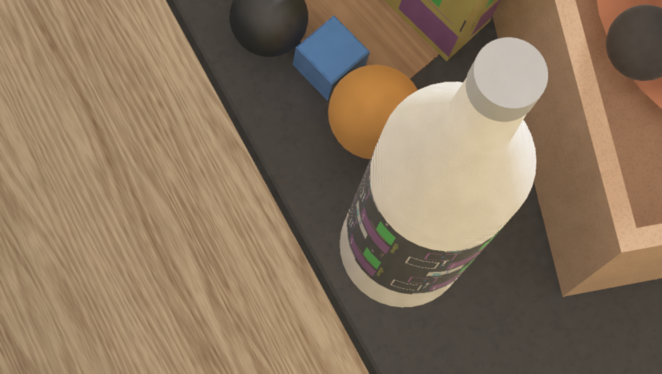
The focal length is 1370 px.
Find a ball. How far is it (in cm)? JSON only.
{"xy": [366, 106], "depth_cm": 79.4}
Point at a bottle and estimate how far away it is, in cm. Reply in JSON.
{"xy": [445, 178], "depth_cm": 61.6}
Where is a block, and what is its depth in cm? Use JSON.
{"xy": [329, 56], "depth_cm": 82.5}
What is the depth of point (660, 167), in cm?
85.7
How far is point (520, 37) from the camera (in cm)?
82.6
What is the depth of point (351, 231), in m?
0.769
